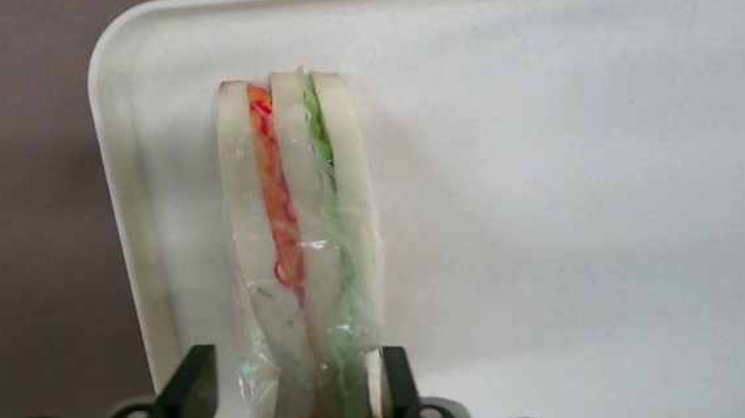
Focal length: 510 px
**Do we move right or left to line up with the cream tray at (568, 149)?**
Right.

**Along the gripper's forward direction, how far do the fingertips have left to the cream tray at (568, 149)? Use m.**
0.053 metres.

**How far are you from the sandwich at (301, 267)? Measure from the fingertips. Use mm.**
37 millimetres.

